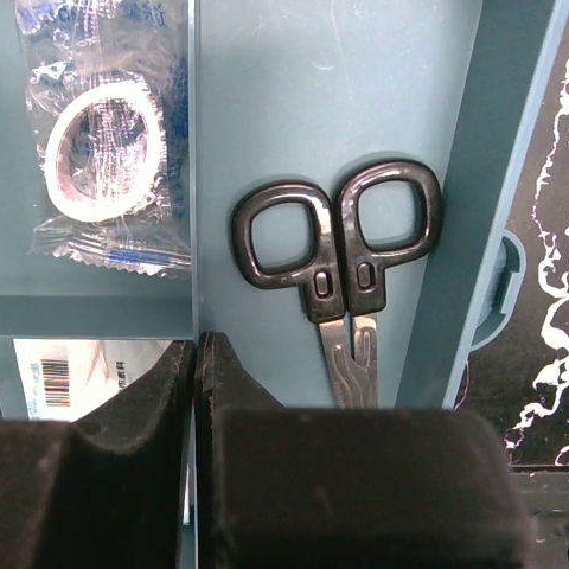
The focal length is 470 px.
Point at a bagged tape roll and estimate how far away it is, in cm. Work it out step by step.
Pixel: (121, 184)
Opposite edges: (94, 88), (113, 217)
Size in the image = sqrt((113 - 94)**2 + (217 - 88)**2) = 130 px
True size ~ 3.3 cm
Distance from the camera = focal length * true size / size in the image = 470 * 3.3 / 130 = 11.9 cm
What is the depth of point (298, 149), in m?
0.133
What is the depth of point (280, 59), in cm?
12.4
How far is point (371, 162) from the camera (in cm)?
13.5
